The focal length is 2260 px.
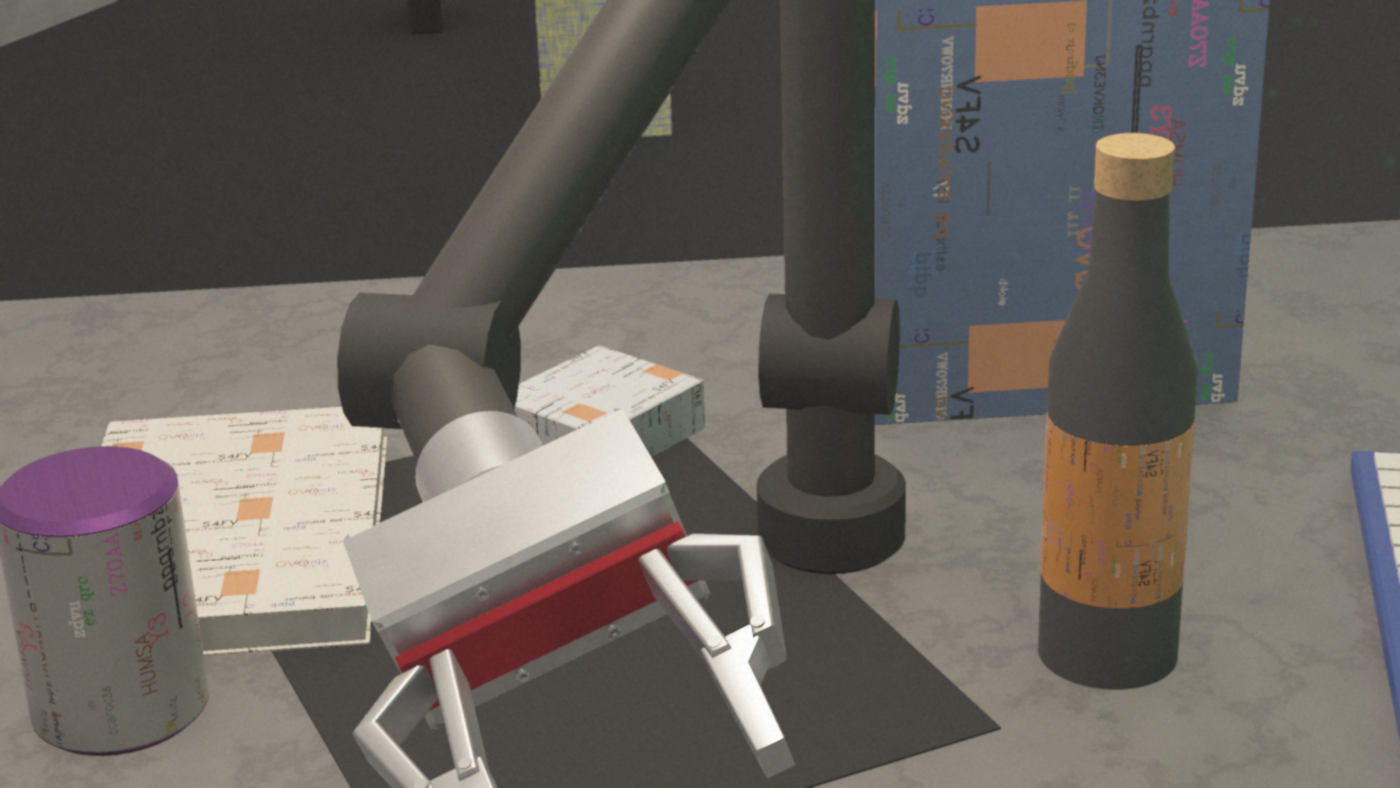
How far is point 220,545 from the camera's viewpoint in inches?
41.19

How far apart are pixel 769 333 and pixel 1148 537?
196 millimetres

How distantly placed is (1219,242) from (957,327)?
14.1cm

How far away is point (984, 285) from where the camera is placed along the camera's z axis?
115.8 cm

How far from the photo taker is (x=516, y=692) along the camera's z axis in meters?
0.96

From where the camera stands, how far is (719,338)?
129.6 cm

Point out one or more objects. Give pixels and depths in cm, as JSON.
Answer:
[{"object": "can", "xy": [102, 599], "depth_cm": 89.6}]

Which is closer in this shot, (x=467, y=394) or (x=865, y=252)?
(x=467, y=394)

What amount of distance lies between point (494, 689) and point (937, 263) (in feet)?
1.51

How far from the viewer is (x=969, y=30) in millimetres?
1099

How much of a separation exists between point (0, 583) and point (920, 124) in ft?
1.62

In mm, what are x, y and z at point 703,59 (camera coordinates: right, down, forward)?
(6, -593, 4005)

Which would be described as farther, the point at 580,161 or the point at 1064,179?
the point at 1064,179

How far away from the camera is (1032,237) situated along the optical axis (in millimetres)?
1149

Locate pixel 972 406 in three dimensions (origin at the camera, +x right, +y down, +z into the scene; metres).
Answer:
(0.143, 0.007, 1.187)

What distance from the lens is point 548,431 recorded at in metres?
1.14

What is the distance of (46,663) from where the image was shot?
91.1cm

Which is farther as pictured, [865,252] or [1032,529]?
[1032,529]
